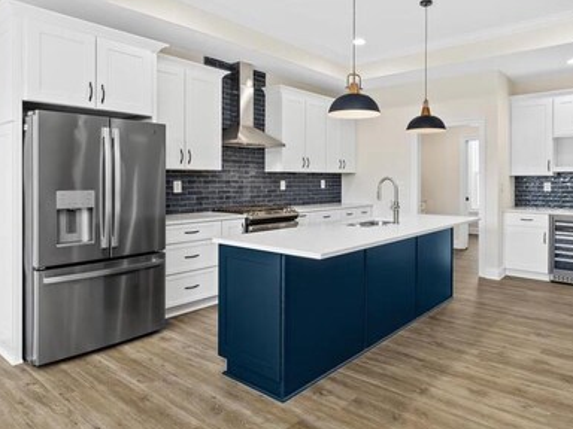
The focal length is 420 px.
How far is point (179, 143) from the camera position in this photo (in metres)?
4.52

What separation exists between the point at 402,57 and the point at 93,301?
178 inches

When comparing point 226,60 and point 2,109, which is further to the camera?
point 226,60

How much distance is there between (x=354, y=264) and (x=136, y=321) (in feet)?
6.14

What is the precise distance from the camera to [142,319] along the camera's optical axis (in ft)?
12.1

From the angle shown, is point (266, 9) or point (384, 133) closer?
point (266, 9)

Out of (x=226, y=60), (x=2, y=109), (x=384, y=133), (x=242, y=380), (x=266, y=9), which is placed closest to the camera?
(x=242, y=380)

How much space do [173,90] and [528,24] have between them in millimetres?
3829

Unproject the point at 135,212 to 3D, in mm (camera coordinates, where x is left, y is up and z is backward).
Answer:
(1199, 35, -3599)

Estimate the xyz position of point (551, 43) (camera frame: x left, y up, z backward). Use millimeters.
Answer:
(-2811, 1814, -3946)

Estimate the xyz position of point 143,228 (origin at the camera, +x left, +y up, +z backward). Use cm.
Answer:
(114, -10, -366)

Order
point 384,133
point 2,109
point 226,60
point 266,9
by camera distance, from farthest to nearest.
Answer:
point 384,133 → point 226,60 → point 266,9 → point 2,109

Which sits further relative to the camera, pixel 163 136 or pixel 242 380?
pixel 163 136

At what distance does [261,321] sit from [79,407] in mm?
1114

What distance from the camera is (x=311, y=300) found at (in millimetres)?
2691

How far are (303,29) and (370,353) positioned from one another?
3.49m

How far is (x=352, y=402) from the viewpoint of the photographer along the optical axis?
2.51m

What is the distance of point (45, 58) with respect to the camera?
3267 mm

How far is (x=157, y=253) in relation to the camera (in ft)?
12.4

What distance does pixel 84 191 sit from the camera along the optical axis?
3.34 m

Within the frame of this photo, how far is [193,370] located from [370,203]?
4229mm

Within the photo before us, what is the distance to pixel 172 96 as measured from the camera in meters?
4.40

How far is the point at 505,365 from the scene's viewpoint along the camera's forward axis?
284cm
